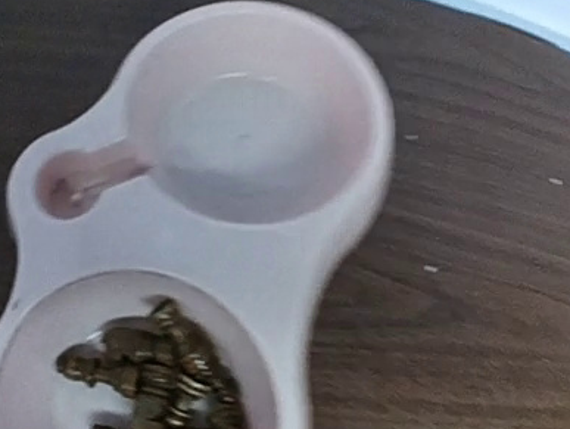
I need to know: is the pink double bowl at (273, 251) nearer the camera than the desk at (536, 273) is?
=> yes
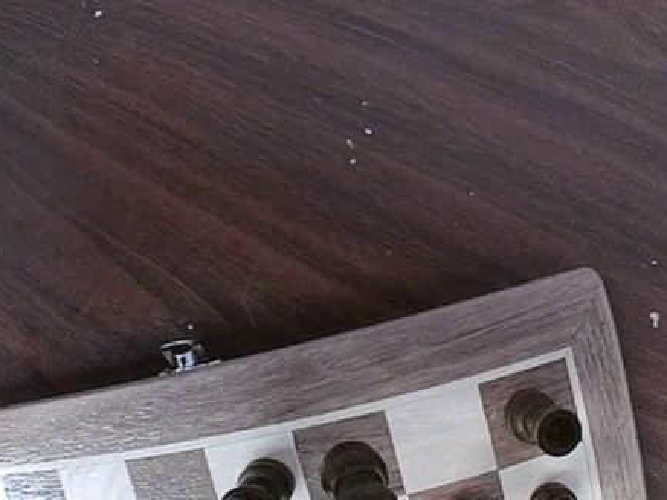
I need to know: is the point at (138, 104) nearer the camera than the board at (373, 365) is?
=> no
